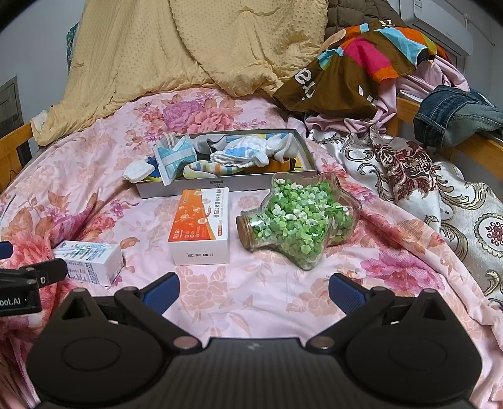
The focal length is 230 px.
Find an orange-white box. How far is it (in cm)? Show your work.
Location: (201, 229)
Edge pixels: (171, 226), (228, 226)
Size in the image = 228 − 171 = 57 px
Real size ≈ 7.8 cm
Distance = focal length × real size / size in the image = 230 × 7.8 / 57 = 31.5 cm
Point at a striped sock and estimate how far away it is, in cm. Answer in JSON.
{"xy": [207, 166], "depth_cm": 43.0}
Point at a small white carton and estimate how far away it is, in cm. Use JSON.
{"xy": [91, 259], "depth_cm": 24.6}
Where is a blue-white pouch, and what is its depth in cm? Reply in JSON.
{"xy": [173, 157], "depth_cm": 39.7}
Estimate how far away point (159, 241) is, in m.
0.337
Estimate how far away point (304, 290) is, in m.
0.273
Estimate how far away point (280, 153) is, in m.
0.407
